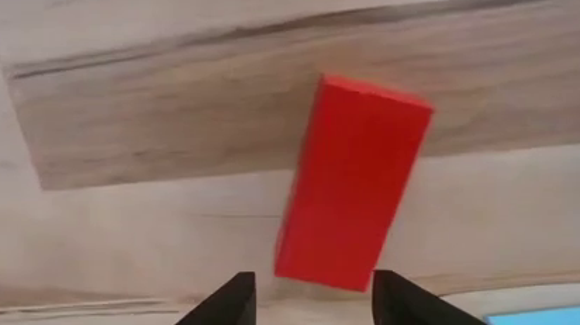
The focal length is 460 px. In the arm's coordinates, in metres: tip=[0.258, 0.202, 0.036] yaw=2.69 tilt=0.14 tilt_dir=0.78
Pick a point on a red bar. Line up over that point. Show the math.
Red bar: pixel (352, 180)
Going straight down, the gripper lands at: (317, 221)
Error right in the picture ~ 0.009 m
Error up in the picture ~ 0.013 m
Picture right, in the arm's axes = (cos(yaw), sin(yaw)) = (cos(2.69), sin(2.69)) = (-0.900, 0.436)
Picture up, in the arm's axes = (-sin(yaw), cos(yaw)) = (-0.436, -0.900)
Move = error right * picture right + error up * picture up = 0.009 * (-0.900, 0.436) + 0.013 * (-0.436, -0.900) = (-0.014, -0.008) m
Target = tip + move = (0.258, 0.202) + (-0.014, -0.008) = (0.244, 0.194) m
Distance to move = sqrt((-0.014)**2 + (-0.008)**2) = 0.016 m
Lined up before the move (within 0.02 m)? 0.016 < 0.02, so yes
